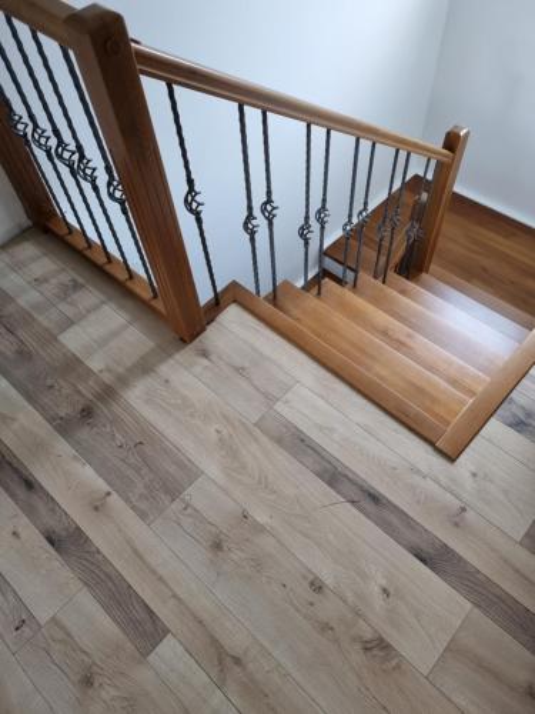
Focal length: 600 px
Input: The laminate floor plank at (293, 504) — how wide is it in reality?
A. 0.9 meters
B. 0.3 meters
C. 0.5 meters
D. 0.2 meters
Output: D
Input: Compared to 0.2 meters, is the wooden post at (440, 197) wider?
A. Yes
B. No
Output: B
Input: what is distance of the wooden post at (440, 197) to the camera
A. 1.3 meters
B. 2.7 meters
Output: B
